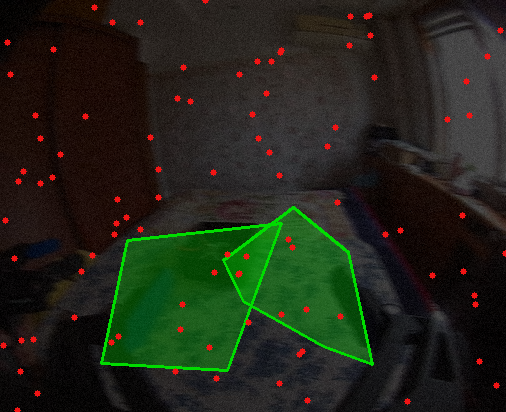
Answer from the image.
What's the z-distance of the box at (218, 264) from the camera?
about 0.31 meters
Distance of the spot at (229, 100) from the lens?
about 1.85 meters
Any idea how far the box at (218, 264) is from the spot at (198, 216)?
about 0.98 meters
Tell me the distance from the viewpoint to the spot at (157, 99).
about 1.86 meters
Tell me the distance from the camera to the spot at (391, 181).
about 1.40 meters
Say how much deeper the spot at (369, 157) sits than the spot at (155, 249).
about 1.32 meters
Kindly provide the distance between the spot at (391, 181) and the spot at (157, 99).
about 2.67 meters
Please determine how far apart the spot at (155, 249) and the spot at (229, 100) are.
about 1.92 meters
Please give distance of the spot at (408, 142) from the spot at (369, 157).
about 0.49 meters
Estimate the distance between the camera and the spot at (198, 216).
about 1.24 meters
